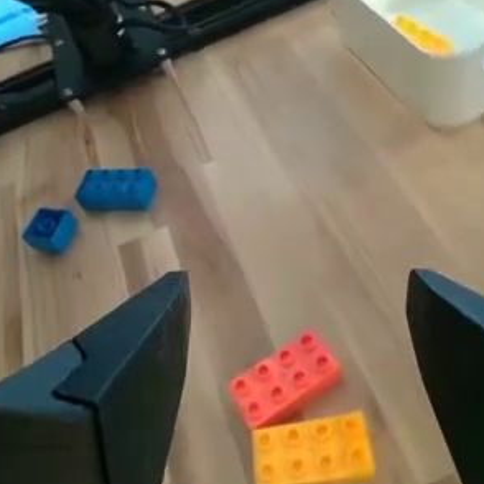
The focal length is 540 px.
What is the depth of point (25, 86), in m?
0.609
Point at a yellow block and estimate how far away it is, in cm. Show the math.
Location: (313, 446)
Endpoints: (254, 465), (371, 445)
Size in pixels = sqrt((371 - 254)^2 + (465 - 445)^2) = 119 px
Physical size: about 6.4 cm
Depth = focal length * physical size / size in pixels = 540 * 6.4 / 119 = 29.0 cm
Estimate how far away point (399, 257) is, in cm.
37.3
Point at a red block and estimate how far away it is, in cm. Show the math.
Location: (285, 372)
Endpoints: (240, 411), (332, 353)
Size in pixels = sqrt((332 - 240)^2 + (411 - 353)^2) = 109 px
Physical size: about 6.4 cm
Depth = focal length * physical size / size in pixels = 540 * 6.4 / 109 = 31.7 cm
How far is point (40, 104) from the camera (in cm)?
57.7
